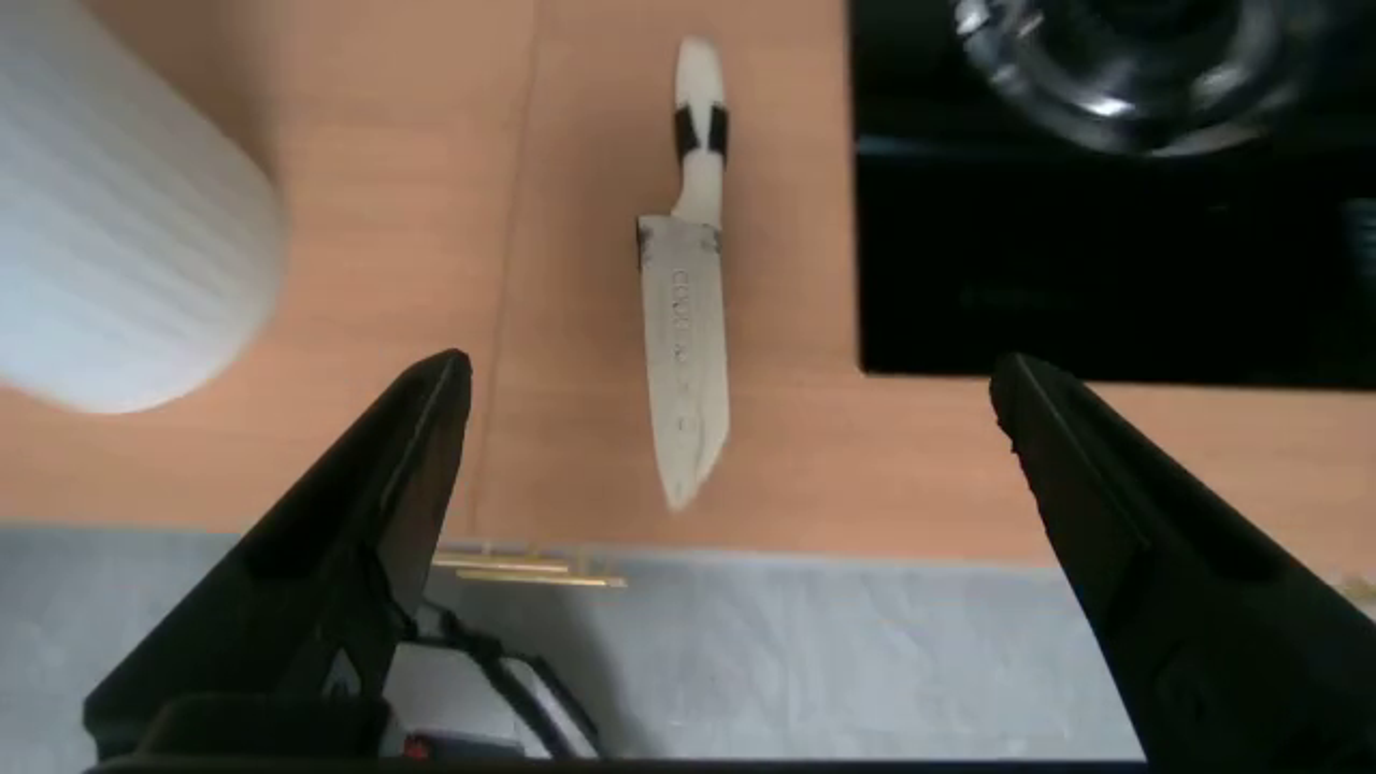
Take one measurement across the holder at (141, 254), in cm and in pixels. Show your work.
Actual span ≈ 16.2 cm
Edges: (141, 65), (141, 407)
Span in the image = 407 − 65 = 342 px
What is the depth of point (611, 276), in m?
0.395
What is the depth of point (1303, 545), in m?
0.364
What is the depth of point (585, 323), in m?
0.387
